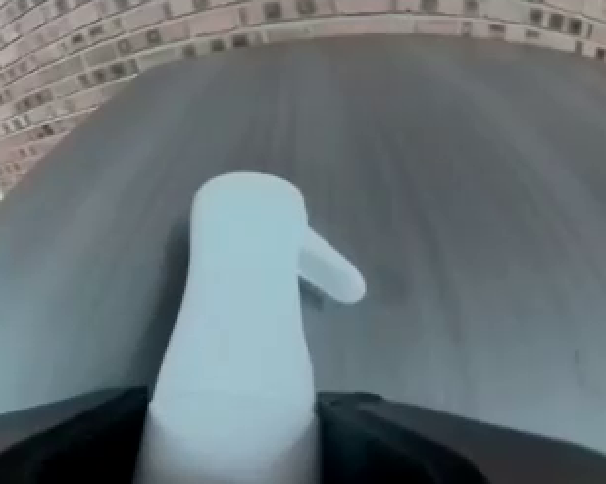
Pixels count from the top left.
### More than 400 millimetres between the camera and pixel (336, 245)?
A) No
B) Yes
A

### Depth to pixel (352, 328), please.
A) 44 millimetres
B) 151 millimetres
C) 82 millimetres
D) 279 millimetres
B

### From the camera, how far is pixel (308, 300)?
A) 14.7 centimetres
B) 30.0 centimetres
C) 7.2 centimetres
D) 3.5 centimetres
A

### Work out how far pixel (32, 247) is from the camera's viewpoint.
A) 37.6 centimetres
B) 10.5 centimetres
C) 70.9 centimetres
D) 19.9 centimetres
D

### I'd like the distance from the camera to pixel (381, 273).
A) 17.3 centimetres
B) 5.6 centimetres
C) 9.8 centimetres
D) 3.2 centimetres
A

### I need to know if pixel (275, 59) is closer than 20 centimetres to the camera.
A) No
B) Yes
A

